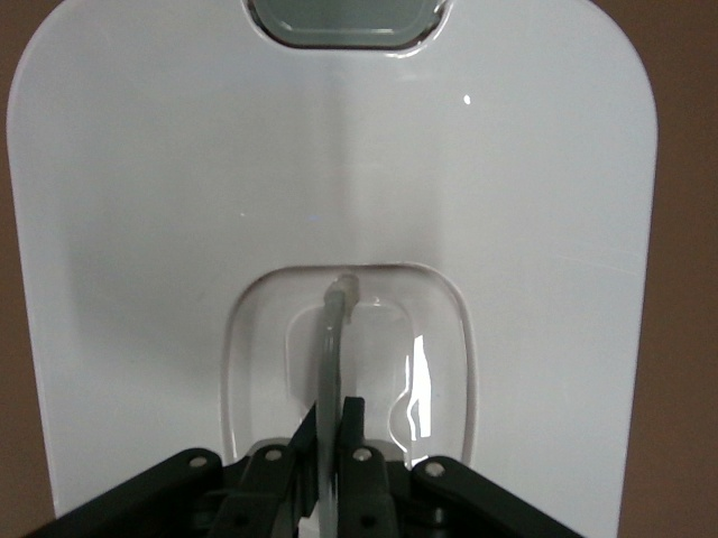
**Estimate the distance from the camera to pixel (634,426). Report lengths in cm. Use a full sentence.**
Pixel (634,426) sits 20.0 cm from the camera.

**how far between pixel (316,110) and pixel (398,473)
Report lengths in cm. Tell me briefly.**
Straight-line distance, pixel (316,110) to pixel (398,473): 12.3 cm.

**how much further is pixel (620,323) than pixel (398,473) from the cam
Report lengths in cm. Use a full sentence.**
Seen from the camera, pixel (620,323) lies further off than pixel (398,473) by about 6.0 cm.

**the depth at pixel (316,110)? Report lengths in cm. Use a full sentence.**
In camera coordinates, pixel (316,110) has a depth of 15.6 cm.

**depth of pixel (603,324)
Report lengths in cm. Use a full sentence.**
The distance between the lens and pixel (603,324) is 17.9 cm.

